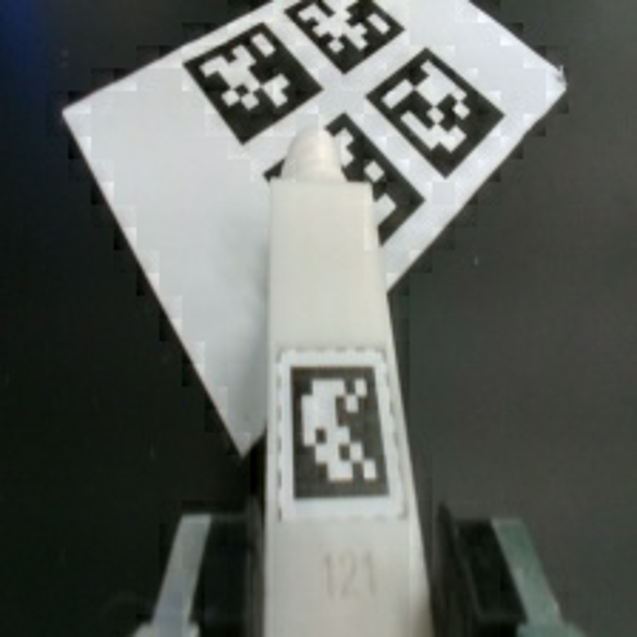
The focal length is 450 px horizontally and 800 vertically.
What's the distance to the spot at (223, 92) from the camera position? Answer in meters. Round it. About 0.21 meters
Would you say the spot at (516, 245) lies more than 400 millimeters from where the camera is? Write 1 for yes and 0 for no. 0
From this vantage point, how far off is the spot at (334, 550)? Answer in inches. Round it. About 3 inches
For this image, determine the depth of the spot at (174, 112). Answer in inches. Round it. About 8 inches
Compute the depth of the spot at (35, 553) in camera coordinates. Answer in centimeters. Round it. About 11 centimeters
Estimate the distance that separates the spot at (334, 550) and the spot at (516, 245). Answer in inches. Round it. About 5 inches
